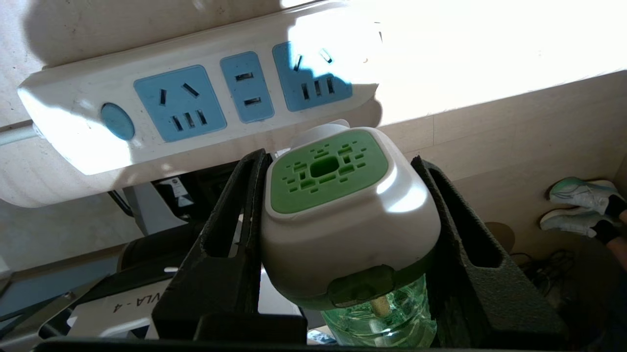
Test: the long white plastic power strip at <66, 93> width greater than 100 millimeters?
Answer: No
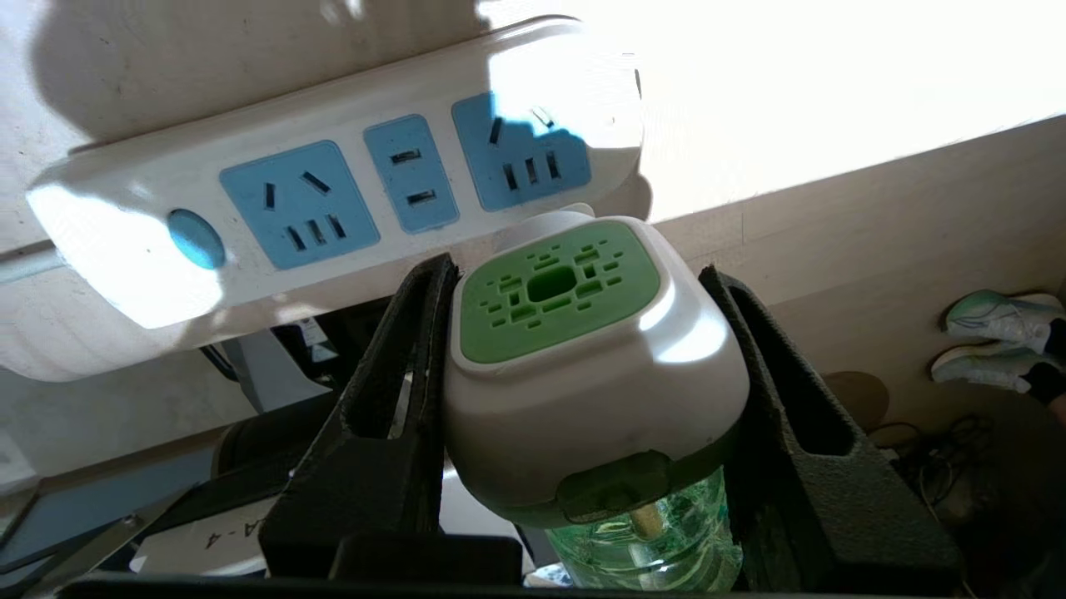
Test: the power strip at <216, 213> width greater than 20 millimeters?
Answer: Yes
